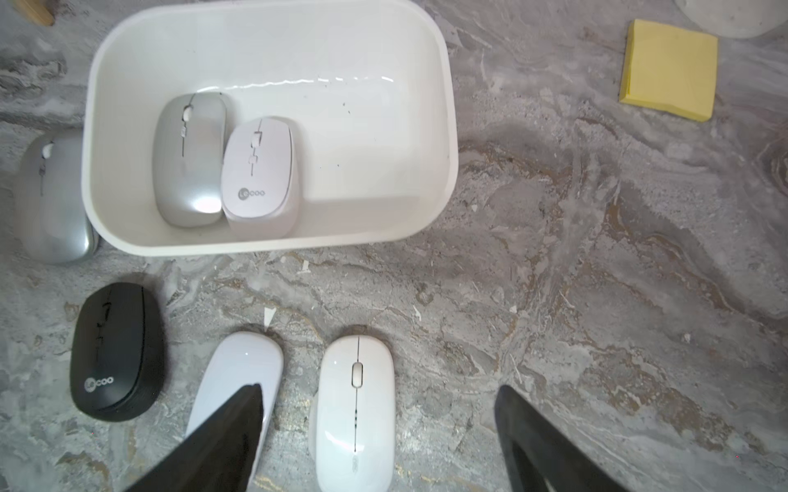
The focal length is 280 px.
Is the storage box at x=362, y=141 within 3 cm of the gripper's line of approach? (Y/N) N
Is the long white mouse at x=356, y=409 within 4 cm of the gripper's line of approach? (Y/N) N
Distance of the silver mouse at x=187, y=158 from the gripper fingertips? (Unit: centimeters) Around 23.4 cm, I'd say.
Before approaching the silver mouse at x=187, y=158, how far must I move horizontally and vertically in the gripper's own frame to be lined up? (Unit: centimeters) Aligning the claw with the silver mouse at x=187, y=158 in the tool frame takes 15.8 cm left and 4.5 cm up.
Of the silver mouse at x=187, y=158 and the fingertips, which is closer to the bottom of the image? The fingertips are nearer the bottom of the image than the silver mouse at x=187, y=158.
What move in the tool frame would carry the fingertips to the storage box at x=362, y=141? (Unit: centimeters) Measured from the fingertips in the gripper's own frame, the storage box at x=362, y=141 lies 1.6 cm left, 5.3 cm up and 19.8 cm forward.
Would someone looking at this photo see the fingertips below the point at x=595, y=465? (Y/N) N.
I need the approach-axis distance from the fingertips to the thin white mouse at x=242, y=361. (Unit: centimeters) About 8.8 cm.
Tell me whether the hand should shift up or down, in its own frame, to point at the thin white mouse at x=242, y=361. To aim directly at the thin white mouse at x=242, y=361, the end effector must shift, in its own frame, down.
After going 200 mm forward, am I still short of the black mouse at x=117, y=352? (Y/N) N
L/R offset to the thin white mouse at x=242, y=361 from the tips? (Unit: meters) For the thin white mouse at x=242, y=361: 0.106 m left.
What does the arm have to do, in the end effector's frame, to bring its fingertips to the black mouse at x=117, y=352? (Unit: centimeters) The hand-frame displacement from the fingertips to the black mouse at x=117, y=352 is 19.4 cm left, 7.1 cm down and 8.4 cm forward.
